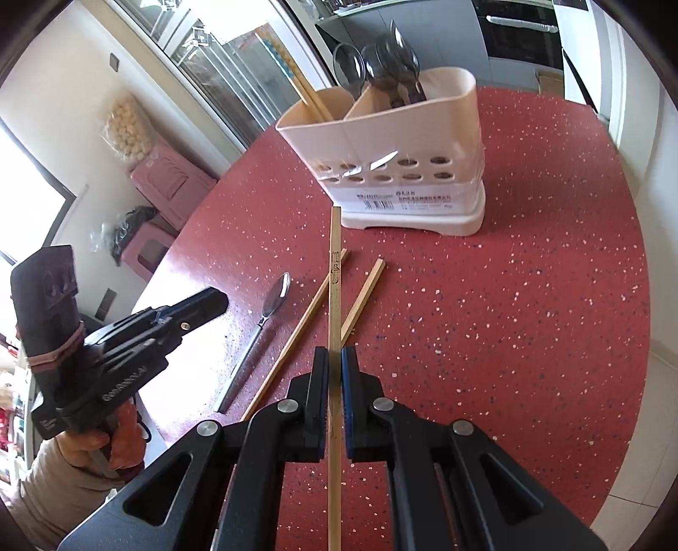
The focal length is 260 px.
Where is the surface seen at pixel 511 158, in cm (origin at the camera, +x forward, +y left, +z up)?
(21.5, -20.3, 14.9)

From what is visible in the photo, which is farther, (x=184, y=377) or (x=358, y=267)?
(x=184, y=377)

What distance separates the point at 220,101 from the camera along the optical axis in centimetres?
79.4

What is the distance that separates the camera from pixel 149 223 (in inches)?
46.06

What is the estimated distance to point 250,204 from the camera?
0.389 m

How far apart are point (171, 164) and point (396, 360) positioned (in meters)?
1.489

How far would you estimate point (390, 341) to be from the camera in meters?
0.193

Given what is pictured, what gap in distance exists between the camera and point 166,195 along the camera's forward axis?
1.157 m

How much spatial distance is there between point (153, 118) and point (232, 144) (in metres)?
0.605

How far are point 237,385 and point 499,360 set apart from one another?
232 mm

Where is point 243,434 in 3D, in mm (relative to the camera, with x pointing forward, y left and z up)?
(66, 26, -43)

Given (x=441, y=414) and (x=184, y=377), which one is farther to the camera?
(x=184, y=377)

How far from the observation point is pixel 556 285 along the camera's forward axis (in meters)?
0.147

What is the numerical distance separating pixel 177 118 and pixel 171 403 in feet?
4.036

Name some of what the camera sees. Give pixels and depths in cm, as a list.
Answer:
- long wooden chopstick (334, 321): 12.7 cm
- red table (508, 318): 15.8 cm
- spoon (271, 305): 26.4 cm
- pink holder (406, 140): 14.1 cm

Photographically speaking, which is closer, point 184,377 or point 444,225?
point 444,225

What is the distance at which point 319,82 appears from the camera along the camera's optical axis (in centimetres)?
48.8

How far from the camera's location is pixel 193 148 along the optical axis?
1.117 m
